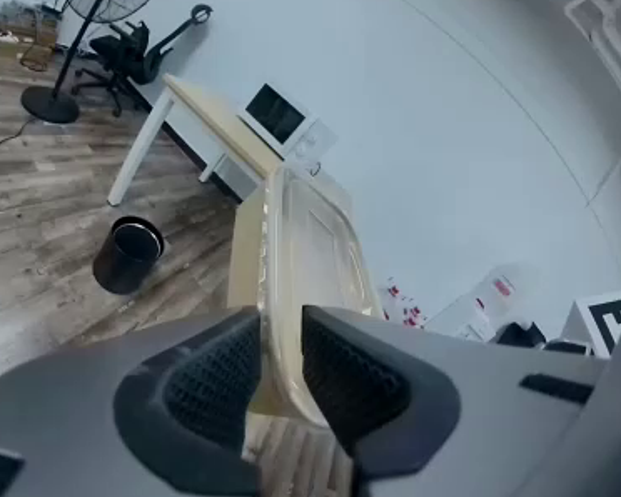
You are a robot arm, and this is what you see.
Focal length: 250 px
Query: Of pixel (92, 292) and pixel (413, 304), which is a longer way from the camera?
Result: pixel (413, 304)
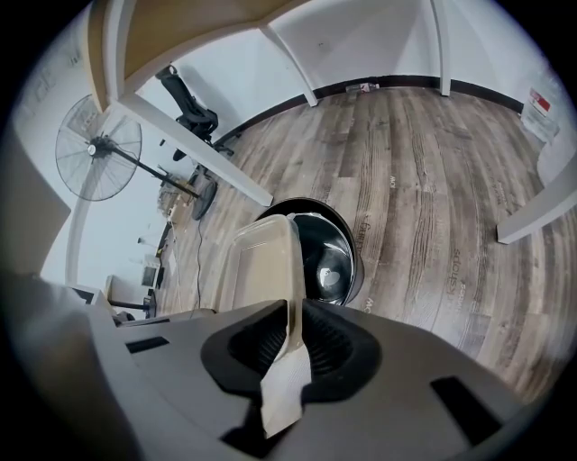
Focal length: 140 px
Query: Of pixel (361, 141) and pixel (298, 123), which is a longer way from the camera?
Result: pixel (298, 123)
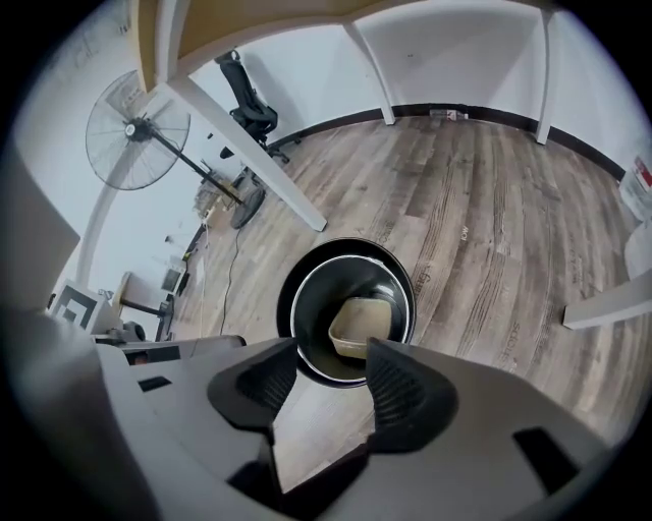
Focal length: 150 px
Query: Of pixel (195, 186) and pixel (300, 245), which is a longer way from the camera?
Result: pixel (195, 186)
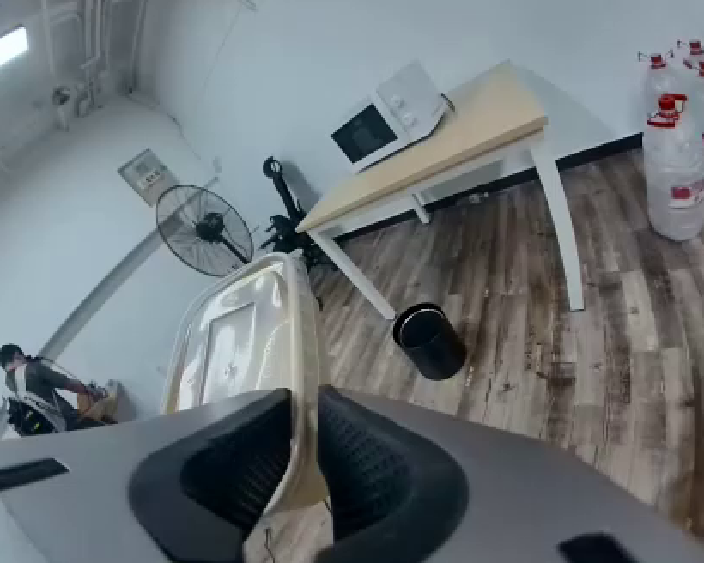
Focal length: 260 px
Query: Of pixel (503, 244) and the microwave near (387, 121), which is a longer way from the camera?
Result: pixel (503, 244)
